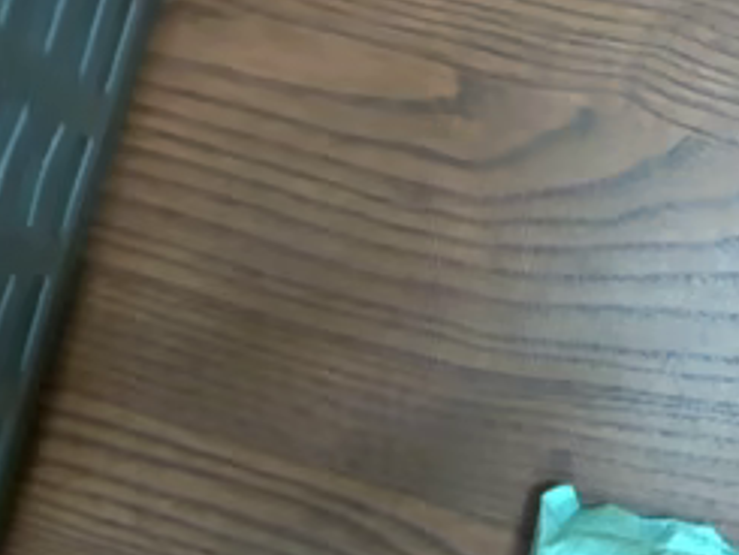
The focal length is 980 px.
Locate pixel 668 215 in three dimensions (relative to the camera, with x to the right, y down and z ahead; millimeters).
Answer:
(85, -17, 275)

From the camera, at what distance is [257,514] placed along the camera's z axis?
287 mm

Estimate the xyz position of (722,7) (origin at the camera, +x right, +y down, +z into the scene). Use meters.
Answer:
(0.100, -0.076, 0.275)

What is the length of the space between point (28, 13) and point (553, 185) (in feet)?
0.475

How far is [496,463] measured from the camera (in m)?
0.278

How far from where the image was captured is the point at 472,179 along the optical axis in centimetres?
28.2

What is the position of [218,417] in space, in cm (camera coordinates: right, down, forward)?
(-4.4, 4.1, 28.9)

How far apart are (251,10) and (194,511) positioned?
0.484 ft

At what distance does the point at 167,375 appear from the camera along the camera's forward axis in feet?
0.957

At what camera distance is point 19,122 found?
216 mm

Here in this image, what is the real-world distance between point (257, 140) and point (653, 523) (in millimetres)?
157

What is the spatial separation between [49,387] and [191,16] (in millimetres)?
118

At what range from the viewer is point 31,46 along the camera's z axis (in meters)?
0.210

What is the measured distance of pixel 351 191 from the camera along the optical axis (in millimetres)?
287

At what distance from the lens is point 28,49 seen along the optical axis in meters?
0.209

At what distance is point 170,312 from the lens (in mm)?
292

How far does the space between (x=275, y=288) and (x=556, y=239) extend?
8.2cm

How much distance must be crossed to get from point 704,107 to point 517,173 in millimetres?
56
